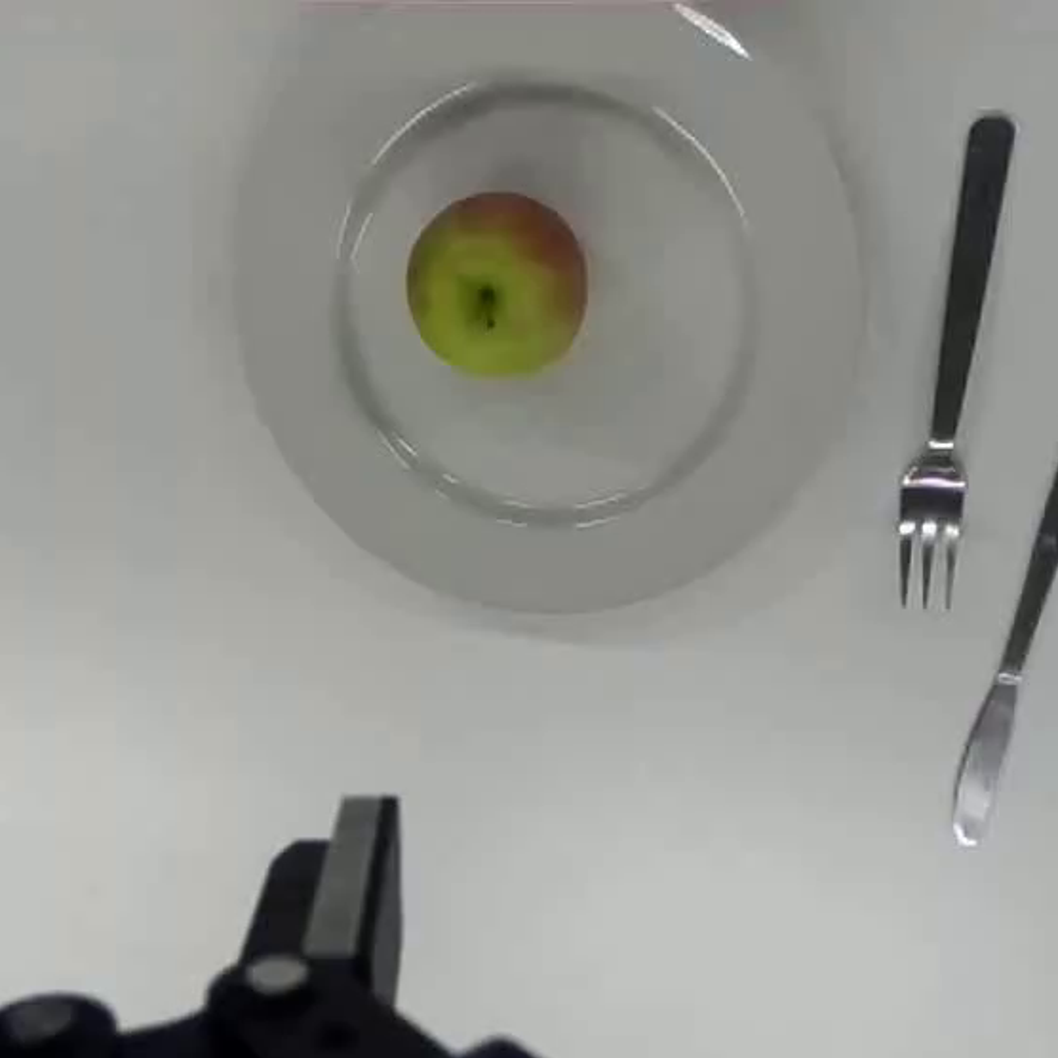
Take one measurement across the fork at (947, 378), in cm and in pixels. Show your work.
Physical size: about 18.7 cm
Edges: (920, 588), (983, 117)
Size in pixels = sqrt((983 - 920)^2 + (588 - 117)^2) = 475 px
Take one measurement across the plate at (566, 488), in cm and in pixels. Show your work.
Physical size: about 25.2 cm
Edges: (236, 309), (861, 309)
Size in pixels = 861 - 236 = 625 px
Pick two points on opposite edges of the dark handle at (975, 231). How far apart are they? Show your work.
Physical size: about 12.3 cm
Edges: (940, 444), (995, 114)
Size in pixels = sqrt((995 - 940)^2 + (444 - 114)^2) = 335 px
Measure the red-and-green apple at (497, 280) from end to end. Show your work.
Physical size: about 6.4 cm
Edges: (497, 193), (497, 375)
Size in pixels = 375 - 193 = 182 px
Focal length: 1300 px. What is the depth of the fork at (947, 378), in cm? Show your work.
Depth = focal length * physical size / size in pixels = 1300 * 18.7 / 475 = 51.2 cm
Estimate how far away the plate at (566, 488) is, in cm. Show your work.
Depth = focal length * physical size / size in pixels = 1300 * 25.2 / 625 = 52.4 cm
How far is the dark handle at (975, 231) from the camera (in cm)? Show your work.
Depth = focal length * physical size / size in pixels = 1300 * 12.3 / 335 = 47.7 cm
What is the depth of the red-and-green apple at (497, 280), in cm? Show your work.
Depth = focal length * physical size / size in pixels = 1300 * 6.4 / 182 = 45.7 cm
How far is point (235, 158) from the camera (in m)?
0.541
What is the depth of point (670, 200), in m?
0.505
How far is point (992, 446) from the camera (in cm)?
53.1
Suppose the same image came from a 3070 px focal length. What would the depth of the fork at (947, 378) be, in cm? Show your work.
Depth = focal length * physical size / size in pixels = 3070 * 18.7 / 475 = 120.9 cm
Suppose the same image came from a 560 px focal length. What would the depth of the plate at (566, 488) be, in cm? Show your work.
Depth = focal length * physical size / size in pixels = 560 * 25.2 / 625 = 22.6 cm
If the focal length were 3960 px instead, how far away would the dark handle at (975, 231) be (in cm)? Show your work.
Depth = focal length * physical size / size in pixels = 3960 * 12.3 / 335 = 145.4 cm
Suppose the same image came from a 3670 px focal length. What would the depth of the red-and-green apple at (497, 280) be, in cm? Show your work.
Depth = focal length * physical size / size in pixels = 3670 * 6.4 / 182 = 129.1 cm
